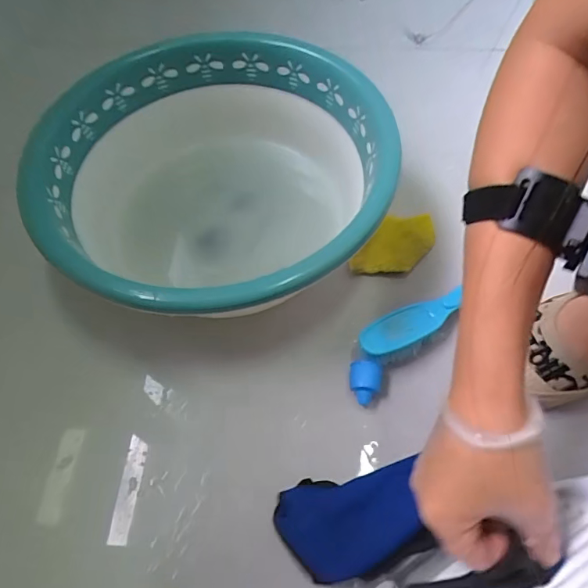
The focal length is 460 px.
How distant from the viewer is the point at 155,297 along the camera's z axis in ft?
1.24

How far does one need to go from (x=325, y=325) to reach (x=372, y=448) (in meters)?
0.14

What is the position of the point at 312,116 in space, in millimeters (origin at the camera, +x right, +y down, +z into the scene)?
(23, -221, 571)

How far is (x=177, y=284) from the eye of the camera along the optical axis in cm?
60.7

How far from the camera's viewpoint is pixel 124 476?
17.16 inches

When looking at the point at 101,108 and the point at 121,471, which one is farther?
the point at 101,108

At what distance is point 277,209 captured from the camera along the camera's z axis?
60.4 cm

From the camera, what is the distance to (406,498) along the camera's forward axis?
355 mm

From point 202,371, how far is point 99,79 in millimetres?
352

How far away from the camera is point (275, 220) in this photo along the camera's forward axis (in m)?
0.60

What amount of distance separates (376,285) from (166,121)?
0.34 meters

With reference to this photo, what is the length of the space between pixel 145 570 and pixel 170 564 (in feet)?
0.07

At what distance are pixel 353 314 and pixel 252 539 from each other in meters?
0.25

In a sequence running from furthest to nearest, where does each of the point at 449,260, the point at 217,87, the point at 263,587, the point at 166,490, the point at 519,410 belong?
the point at 217,87 > the point at 449,260 > the point at 166,490 > the point at 263,587 > the point at 519,410

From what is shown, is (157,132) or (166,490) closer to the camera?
(166,490)

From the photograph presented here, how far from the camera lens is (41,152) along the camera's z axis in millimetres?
471

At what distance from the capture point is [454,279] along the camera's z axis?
503 mm

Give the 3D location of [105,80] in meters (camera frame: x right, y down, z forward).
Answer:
(-0.217, -0.247, 0.529)

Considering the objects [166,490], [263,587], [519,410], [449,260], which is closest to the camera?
[519,410]

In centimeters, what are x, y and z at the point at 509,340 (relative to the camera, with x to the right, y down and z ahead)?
(12.0, 2.6, 25.4)

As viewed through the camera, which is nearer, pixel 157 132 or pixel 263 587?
pixel 263 587

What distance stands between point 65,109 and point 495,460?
527 millimetres

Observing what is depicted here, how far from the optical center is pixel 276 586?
0.39 metres
